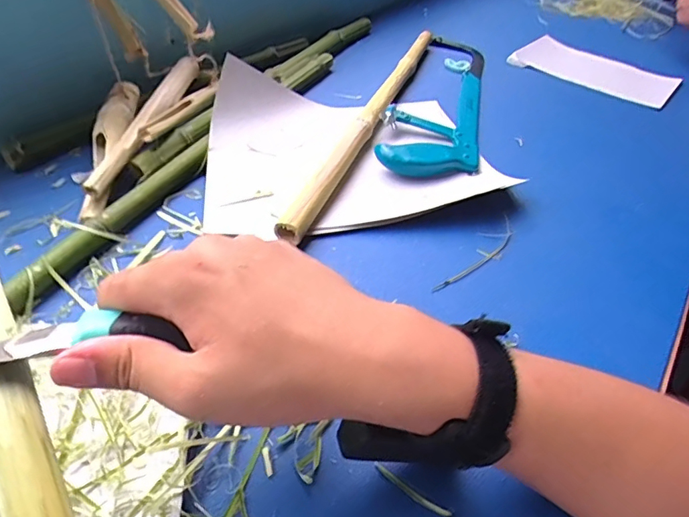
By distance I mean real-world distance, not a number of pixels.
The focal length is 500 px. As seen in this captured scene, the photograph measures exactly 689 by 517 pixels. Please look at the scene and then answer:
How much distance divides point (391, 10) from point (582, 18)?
394 millimetres

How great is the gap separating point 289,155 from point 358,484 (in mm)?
339

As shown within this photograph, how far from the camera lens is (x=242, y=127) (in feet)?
1.731

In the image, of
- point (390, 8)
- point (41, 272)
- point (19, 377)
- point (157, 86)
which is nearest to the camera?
point (19, 377)

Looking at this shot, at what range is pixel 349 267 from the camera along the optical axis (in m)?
0.423

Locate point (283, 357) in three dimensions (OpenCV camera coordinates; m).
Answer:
(-0.025, 0.040, 0.206)

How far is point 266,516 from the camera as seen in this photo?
27.4 cm

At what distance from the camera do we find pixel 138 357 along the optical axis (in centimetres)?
20.7

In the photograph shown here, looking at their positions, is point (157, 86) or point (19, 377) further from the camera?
point (157, 86)

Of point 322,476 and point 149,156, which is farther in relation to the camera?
point 149,156

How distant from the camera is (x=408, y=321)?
0.774ft

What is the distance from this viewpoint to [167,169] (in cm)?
47.0

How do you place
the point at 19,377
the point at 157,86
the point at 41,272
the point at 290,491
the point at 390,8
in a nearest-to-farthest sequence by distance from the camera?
1. the point at 19,377
2. the point at 290,491
3. the point at 41,272
4. the point at 157,86
5. the point at 390,8

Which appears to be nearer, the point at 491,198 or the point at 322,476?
the point at 322,476

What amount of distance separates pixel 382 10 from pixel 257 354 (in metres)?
0.841

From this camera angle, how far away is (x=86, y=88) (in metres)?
0.491

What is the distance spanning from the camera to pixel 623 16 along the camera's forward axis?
913mm

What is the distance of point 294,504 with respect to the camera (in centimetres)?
28.0

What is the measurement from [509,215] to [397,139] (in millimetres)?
158

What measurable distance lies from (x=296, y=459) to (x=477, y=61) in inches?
25.63

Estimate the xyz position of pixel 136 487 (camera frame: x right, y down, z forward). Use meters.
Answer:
(-0.113, 0.125, 0.278)

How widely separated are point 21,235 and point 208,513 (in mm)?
289

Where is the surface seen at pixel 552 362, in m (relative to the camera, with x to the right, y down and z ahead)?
(0.107, 0.053, 0.252)
